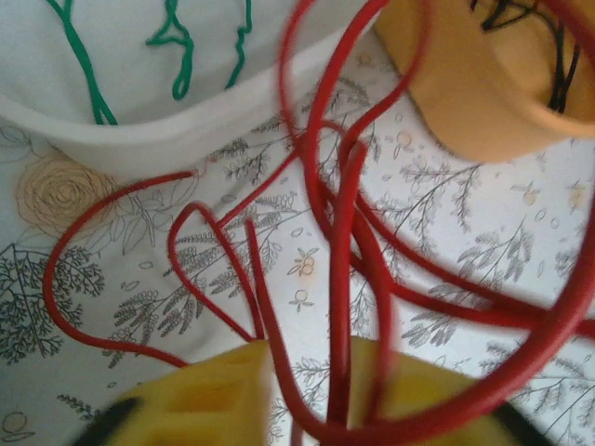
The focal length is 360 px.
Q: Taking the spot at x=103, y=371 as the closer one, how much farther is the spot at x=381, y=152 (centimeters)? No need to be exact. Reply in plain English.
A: The spot at x=381, y=152 is 6 centimetres farther back.
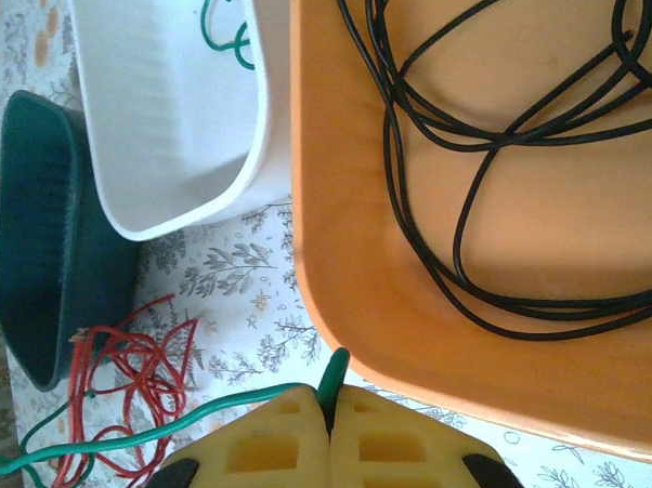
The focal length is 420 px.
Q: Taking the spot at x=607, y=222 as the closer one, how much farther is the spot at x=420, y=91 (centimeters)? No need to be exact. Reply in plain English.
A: The spot at x=420, y=91 is 4 centimetres farther back.
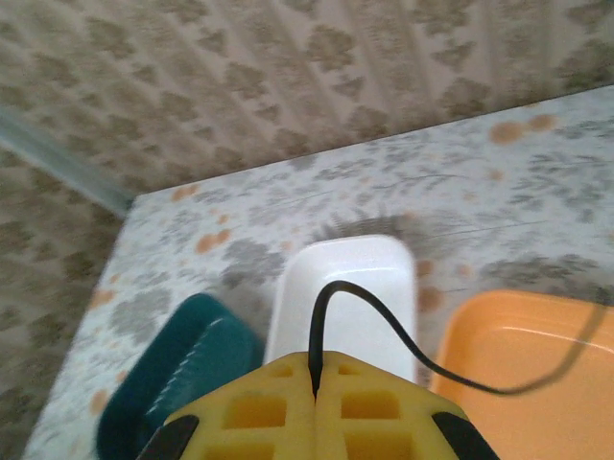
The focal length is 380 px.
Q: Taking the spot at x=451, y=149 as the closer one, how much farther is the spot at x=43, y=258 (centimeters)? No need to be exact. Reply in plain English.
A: The spot at x=43, y=258 is 25 centimetres farther back.
